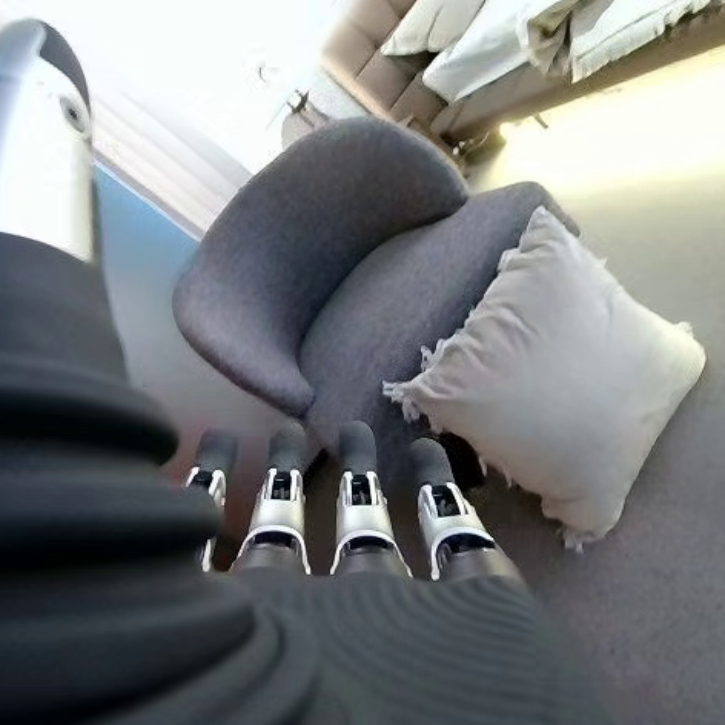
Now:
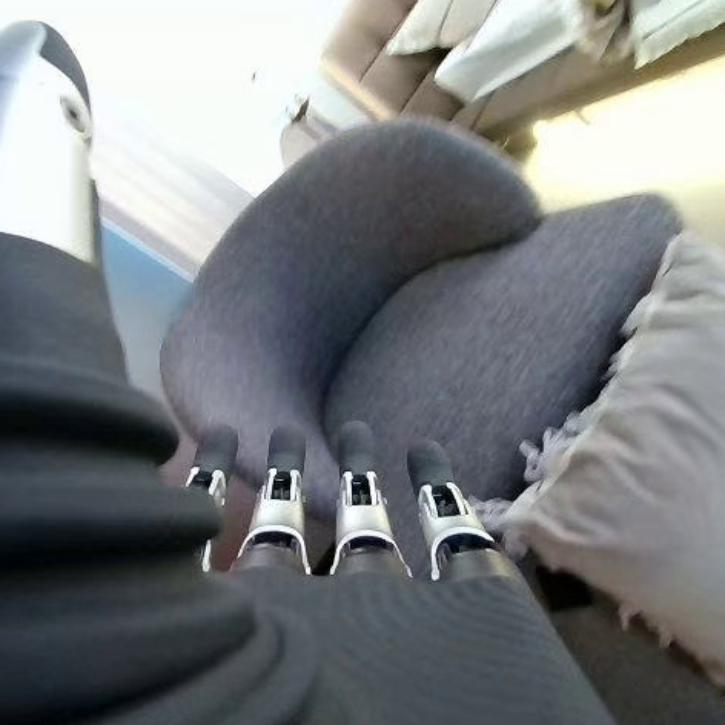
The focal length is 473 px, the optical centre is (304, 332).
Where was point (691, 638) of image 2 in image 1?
[522, 474]
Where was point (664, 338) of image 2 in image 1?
[511, 275]
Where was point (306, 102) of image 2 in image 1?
[306, 95]
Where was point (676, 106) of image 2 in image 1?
[609, 116]
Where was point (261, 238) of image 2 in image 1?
[257, 209]
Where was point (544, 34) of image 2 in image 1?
[509, 48]
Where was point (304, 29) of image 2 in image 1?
[307, 29]
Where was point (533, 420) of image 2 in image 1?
[431, 332]
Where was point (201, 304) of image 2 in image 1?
[207, 260]
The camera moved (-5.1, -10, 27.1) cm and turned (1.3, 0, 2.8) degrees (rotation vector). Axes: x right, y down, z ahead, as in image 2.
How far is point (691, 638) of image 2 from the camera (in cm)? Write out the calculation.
Match in image 1: (522, 474)
Lens distortion: too large to triangulate
Depth by eye ~ 51.9 cm
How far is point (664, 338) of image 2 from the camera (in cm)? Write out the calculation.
Match in image 1: (511, 275)
Lens distortion: too large to triangulate
Depth by eye ~ 53.4 cm
